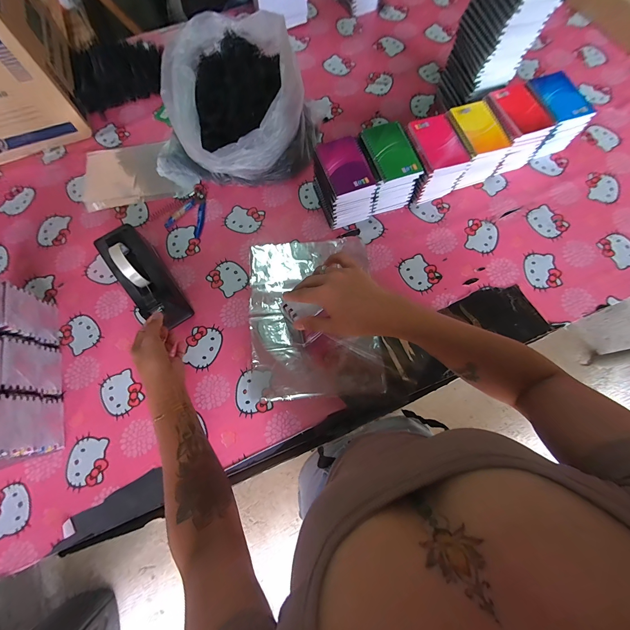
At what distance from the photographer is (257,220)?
68.3cm

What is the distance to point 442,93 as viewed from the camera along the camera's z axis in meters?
0.769

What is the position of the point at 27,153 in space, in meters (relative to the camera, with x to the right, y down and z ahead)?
(-0.754, -0.423, 0.776)

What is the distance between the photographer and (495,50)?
1.931ft

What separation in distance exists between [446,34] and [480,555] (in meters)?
1.235

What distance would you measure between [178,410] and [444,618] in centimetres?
37.0

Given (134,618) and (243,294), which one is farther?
(134,618)

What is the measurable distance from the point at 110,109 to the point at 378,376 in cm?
98.7

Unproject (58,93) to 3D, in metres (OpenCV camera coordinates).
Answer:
(-0.583, -0.504, 0.673)

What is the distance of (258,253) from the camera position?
25.82 inches

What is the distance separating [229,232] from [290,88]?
315mm

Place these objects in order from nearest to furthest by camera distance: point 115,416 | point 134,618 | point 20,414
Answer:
1. point 20,414
2. point 115,416
3. point 134,618

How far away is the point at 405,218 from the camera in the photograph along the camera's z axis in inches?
26.67

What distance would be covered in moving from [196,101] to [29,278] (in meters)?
0.529

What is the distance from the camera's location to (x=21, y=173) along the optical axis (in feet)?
2.480

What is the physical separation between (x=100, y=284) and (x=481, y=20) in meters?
0.958

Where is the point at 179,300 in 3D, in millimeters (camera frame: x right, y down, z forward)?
(-274, -30, 600)

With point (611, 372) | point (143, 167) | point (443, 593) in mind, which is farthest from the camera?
point (611, 372)

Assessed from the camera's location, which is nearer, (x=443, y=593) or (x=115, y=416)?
(x=443, y=593)

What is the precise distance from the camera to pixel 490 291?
0.622 meters

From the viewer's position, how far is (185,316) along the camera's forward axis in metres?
0.588

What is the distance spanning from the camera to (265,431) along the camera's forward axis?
1.780ft
